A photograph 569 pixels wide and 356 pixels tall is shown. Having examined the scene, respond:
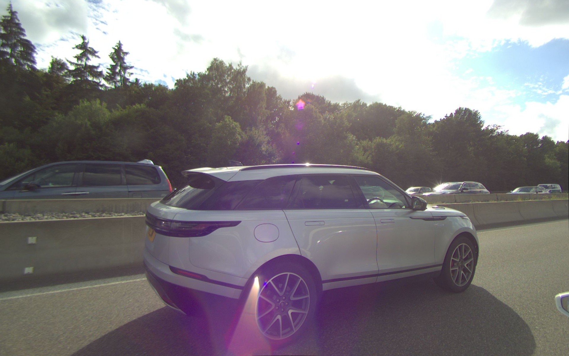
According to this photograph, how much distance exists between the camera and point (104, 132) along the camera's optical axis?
35960 mm

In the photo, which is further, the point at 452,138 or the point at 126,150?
the point at 452,138

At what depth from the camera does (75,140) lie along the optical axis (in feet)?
111

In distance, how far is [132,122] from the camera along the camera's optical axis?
132ft

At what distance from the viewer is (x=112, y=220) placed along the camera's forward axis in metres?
2.01

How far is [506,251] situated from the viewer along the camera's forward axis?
6.41 metres

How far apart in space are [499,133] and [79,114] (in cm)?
9106

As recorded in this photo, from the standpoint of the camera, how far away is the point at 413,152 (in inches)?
2002

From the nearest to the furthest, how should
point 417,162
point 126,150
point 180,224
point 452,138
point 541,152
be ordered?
point 180,224
point 126,150
point 417,162
point 452,138
point 541,152

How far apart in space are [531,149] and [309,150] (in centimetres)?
7167

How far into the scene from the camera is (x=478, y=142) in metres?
69.5

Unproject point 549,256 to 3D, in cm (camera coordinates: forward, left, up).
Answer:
(601, -541, -151)

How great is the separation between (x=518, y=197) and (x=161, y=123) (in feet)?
151

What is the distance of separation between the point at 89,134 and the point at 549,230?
4131cm

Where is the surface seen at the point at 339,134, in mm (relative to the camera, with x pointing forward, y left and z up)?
(44225, -8051, 6652)

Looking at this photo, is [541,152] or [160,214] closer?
[160,214]

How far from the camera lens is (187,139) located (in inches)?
1950

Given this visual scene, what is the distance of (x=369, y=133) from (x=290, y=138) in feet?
126

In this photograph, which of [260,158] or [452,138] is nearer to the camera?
[260,158]

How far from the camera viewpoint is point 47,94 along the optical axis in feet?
154

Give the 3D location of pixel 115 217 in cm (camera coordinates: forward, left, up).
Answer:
(207, 122, -25)

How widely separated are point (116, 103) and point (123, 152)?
17580 millimetres

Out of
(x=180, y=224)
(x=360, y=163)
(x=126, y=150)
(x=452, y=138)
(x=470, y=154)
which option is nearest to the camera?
(x=180, y=224)
